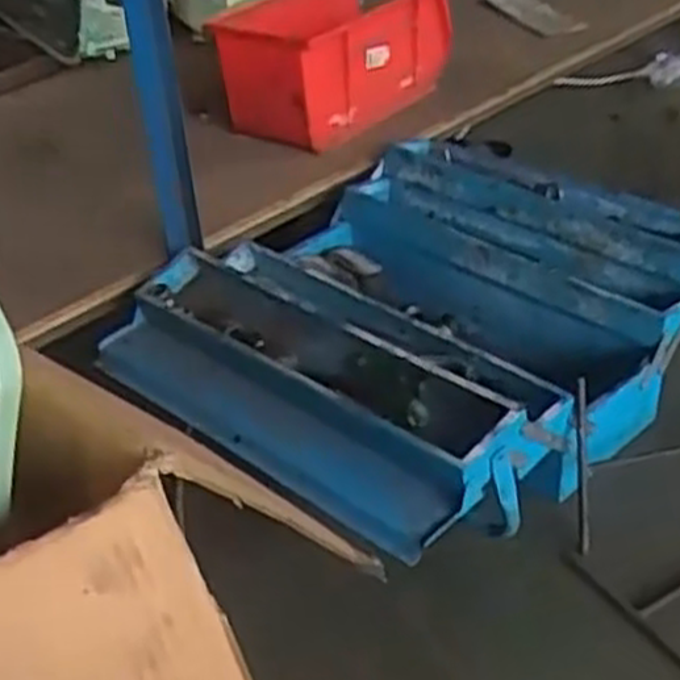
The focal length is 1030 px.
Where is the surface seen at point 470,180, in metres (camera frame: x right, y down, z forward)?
(0.167, -0.203, 1.330)

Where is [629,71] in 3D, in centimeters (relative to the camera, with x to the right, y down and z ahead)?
(52.4, -48.4, 188.1)

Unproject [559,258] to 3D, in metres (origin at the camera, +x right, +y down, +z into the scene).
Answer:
(0.269, -0.099, 1.262)

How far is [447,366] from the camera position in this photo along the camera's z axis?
3.504ft

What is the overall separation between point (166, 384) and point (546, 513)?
0.438 metres

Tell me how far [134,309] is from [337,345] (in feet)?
0.820

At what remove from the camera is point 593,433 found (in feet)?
3.443

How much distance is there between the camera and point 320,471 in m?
1.005

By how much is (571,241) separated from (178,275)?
1.541 feet

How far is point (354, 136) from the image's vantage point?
1.489 m

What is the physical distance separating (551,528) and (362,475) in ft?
0.715

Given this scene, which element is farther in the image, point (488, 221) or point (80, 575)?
point (488, 221)

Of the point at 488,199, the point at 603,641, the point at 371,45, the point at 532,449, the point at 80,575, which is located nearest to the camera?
the point at 80,575

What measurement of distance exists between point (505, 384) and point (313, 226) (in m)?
0.427

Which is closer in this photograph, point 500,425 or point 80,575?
point 80,575

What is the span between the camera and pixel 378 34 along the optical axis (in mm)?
1506

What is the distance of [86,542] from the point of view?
44.7 cm

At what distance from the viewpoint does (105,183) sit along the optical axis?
1.410m

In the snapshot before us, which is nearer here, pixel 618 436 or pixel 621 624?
pixel 621 624

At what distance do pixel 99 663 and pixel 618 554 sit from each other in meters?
0.690

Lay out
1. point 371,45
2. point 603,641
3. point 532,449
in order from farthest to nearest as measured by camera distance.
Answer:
1. point 371,45
2. point 532,449
3. point 603,641

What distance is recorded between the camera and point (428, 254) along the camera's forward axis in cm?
130.6

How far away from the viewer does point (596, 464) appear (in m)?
1.069
